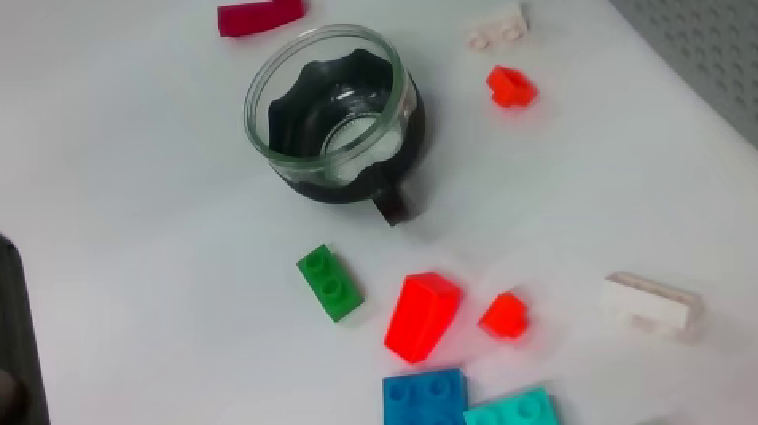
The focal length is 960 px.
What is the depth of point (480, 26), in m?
0.466
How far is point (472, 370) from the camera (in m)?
0.378
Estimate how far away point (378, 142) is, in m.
0.406
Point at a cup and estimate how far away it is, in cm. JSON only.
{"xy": [333, 110], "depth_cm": 46.2}
